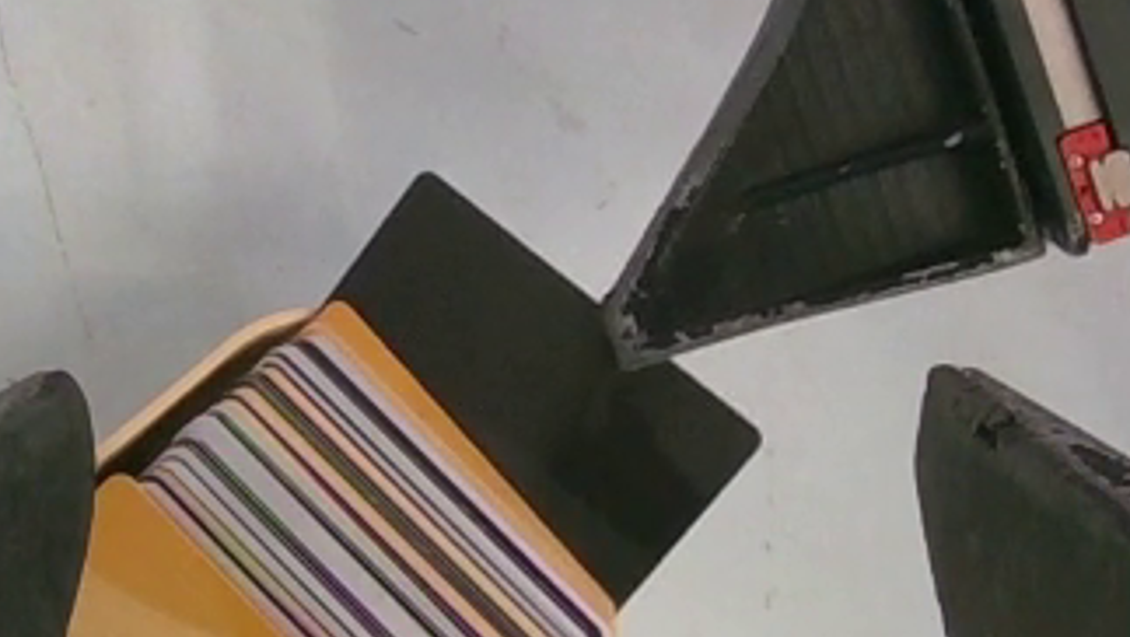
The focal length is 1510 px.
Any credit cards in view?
Yep
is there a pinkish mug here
Nope
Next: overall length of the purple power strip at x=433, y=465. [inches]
Not in view
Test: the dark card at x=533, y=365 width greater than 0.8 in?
Yep
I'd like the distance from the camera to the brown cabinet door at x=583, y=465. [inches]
Brown cabinet door not visible
